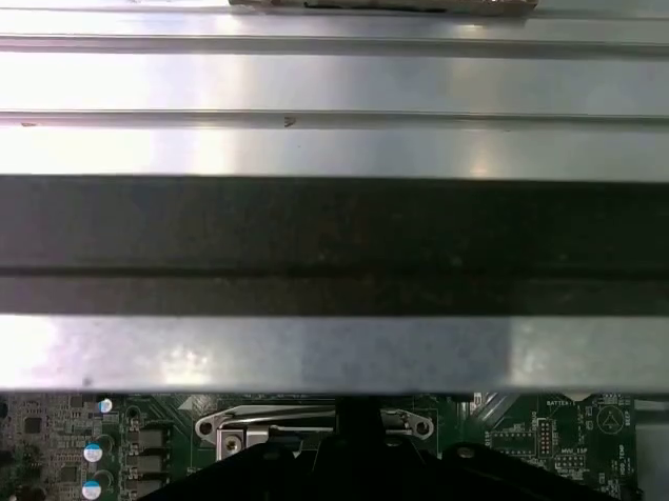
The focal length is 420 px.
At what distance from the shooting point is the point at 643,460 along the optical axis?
0.196 metres

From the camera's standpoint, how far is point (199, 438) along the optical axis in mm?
178

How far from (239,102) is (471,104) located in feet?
0.390

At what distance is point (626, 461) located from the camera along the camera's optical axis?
183 mm

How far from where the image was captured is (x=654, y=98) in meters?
0.216

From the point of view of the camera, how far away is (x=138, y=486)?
173 millimetres

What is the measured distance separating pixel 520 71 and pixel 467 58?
2.9cm

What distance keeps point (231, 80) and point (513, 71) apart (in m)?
0.146

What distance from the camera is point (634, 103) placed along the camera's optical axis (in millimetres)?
216

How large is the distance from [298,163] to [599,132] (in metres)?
0.159

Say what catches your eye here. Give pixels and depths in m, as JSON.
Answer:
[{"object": "cpu cover", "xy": [314, 427], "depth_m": 0.179}]

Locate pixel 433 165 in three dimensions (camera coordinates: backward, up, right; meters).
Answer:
(-0.215, 0.044, 0.051)

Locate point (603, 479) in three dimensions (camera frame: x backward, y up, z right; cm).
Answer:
(-18.2, -10.1, 11.8)

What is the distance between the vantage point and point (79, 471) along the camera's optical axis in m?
0.175

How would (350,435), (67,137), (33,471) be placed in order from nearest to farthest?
1. (350,435)
2. (33,471)
3. (67,137)

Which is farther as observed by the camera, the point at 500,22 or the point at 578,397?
the point at 500,22

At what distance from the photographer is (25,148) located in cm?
20.8

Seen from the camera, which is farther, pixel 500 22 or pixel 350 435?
pixel 500 22
